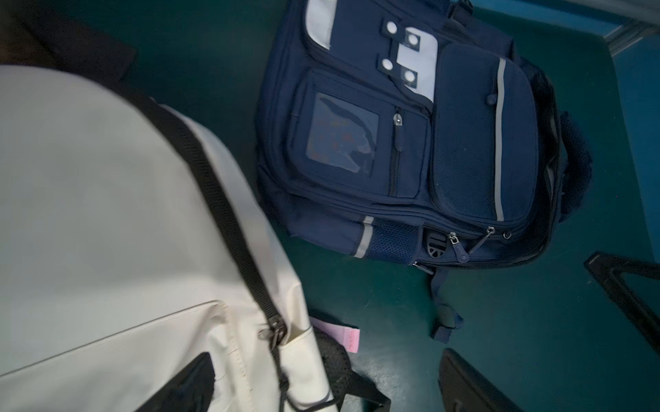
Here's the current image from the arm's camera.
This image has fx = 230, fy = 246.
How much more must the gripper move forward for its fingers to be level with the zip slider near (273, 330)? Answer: approx. 57 mm
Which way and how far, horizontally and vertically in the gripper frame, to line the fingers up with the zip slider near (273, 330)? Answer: left: 41 mm, down: 65 mm
